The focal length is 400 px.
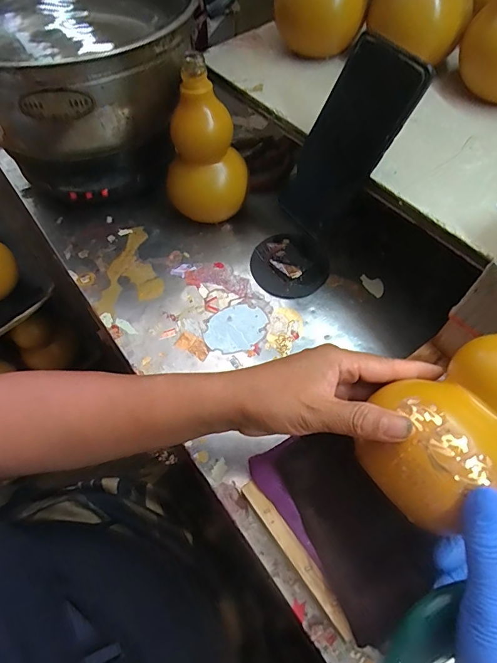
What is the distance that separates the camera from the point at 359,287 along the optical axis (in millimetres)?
461

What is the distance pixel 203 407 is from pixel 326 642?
196mm

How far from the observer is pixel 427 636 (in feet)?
0.71

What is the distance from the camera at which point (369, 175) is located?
14.22 inches

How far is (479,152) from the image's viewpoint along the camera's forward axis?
1.239 ft

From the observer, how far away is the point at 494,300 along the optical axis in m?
0.30

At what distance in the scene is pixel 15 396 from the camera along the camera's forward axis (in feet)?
0.97

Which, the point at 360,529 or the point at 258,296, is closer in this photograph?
the point at 360,529

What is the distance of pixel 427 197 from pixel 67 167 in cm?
40.2

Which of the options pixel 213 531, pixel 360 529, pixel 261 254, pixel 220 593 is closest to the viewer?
pixel 360 529

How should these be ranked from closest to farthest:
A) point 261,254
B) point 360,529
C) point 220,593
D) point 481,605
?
point 481,605 → point 360,529 → point 220,593 → point 261,254

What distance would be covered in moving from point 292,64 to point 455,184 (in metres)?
0.25

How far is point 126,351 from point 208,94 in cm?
27.6

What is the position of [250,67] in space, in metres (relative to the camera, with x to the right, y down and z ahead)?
(0.003, -0.303, 0.460)

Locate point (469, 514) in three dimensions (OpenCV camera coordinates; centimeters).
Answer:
(11.9, 9.8, 21.6)

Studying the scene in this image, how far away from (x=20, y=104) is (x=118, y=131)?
0.309 ft

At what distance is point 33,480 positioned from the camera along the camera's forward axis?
46.3cm

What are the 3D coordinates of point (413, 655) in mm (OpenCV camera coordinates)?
(90, 176, 218)

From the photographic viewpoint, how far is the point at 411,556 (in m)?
0.27

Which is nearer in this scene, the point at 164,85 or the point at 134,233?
the point at 164,85

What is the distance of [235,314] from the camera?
44.4cm

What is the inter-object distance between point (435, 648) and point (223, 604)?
22.0 centimetres

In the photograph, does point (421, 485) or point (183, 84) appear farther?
point (183, 84)
